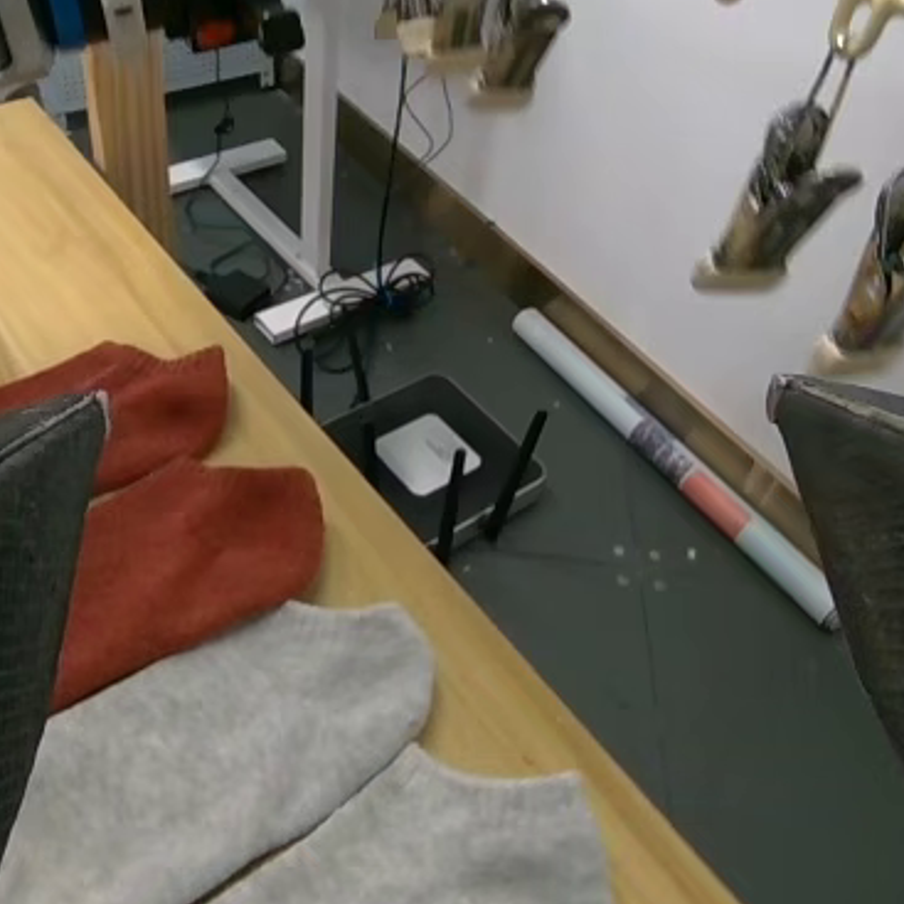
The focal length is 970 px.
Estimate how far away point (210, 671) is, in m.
0.355
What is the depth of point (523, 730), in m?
0.349
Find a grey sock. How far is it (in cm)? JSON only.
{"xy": [208, 759], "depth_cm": 32.9}
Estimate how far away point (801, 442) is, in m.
0.101
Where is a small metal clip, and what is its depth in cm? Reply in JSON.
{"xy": [789, 193], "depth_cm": 25.7}
